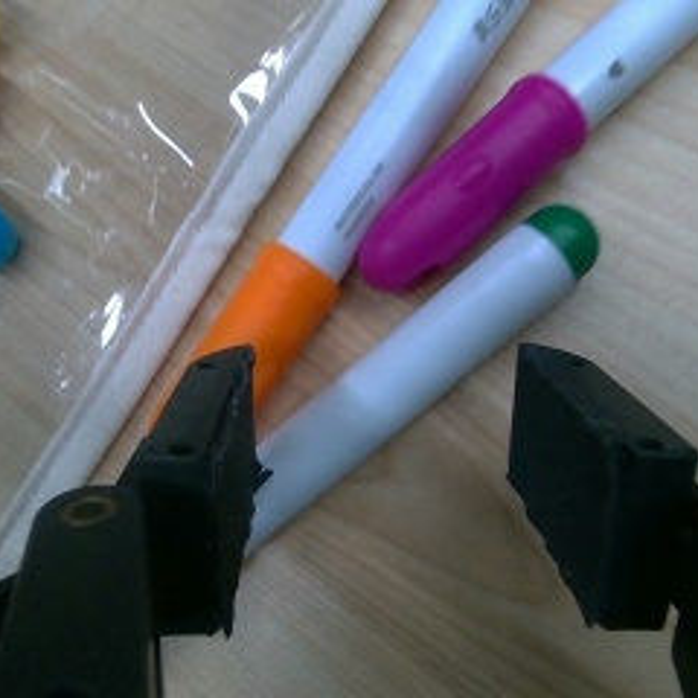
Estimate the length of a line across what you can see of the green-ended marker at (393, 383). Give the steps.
True size ≈ 1.3 cm
Edges: (370, 356), (418, 414)
Size in pixels = √((418 − 370)² + (414 − 356)²) = 75 px
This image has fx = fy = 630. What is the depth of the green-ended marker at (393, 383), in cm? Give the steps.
Distance = focal length × true size ÷ size in pixels = 630 × 1.3 ÷ 75 = 10.9 cm
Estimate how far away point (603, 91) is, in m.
0.11
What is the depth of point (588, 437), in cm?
7.3
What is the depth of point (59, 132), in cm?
14.3
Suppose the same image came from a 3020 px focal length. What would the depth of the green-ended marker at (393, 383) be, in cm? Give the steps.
Distance = focal length × true size ÷ size in pixels = 3020 × 1.3 ÷ 75 = 52.3 cm
